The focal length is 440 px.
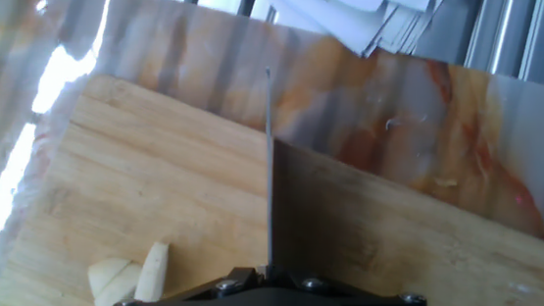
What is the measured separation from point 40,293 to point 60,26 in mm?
184

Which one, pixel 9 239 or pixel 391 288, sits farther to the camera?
pixel 9 239

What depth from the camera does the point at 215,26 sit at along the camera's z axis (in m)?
0.319

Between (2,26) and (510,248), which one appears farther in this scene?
(2,26)

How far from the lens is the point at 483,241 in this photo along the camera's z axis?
0.915 ft

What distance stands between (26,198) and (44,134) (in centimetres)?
4.5

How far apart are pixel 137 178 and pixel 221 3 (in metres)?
0.139

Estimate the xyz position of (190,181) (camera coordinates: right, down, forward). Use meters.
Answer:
(-0.053, 0.019, 0.289)

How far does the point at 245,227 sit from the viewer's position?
0.285 metres

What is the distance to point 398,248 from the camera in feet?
0.917

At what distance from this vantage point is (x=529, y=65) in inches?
12.25

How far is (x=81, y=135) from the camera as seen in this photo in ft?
0.967

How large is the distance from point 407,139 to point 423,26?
8.3 cm

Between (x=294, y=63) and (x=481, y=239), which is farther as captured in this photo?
(x=294, y=63)

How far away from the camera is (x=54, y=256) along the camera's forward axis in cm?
28.5

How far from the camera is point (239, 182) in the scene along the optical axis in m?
0.289

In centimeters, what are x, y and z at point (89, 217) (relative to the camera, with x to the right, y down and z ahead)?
(-11.7, 4.1, 28.8)

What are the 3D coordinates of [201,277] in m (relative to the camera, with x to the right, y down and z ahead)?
(-0.044, 0.078, 0.281)

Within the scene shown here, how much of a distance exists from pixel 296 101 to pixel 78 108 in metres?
0.146

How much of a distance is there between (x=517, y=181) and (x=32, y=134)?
0.335 meters

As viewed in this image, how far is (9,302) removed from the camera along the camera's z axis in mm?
283
